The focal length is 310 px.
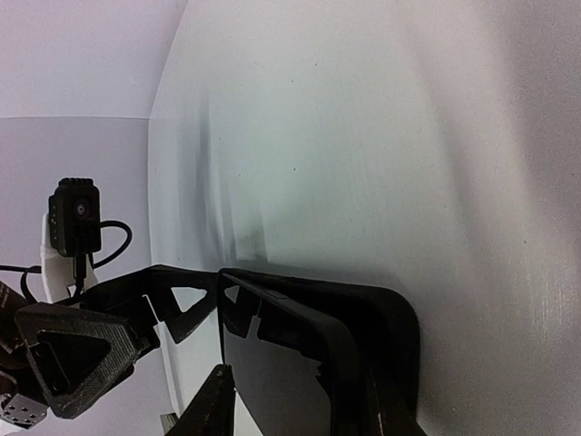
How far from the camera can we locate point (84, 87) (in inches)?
21.75

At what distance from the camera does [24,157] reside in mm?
568

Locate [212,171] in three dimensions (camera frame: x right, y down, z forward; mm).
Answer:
(-57, -38, 244)

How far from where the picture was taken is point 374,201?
0.329 ft

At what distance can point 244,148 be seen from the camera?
190mm

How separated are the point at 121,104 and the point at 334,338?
0.77 meters

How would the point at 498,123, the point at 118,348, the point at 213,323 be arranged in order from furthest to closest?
the point at 213,323, the point at 118,348, the point at 498,123

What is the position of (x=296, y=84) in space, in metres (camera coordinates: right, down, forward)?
(0.006, -0.063, 0.138)

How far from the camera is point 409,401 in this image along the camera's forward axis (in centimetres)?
8.0

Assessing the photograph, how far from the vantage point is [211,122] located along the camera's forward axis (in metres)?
0.25

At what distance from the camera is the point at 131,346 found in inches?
4.81

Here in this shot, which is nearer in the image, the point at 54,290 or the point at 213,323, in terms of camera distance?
the point at 54,290

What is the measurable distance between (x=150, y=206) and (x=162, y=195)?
212mm

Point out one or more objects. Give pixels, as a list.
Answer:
- phone (281,381)

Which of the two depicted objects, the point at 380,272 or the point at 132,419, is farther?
the point at 132,419

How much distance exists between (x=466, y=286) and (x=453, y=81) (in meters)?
0.06

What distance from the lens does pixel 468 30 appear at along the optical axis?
0.06m

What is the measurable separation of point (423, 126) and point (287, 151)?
0.248ft
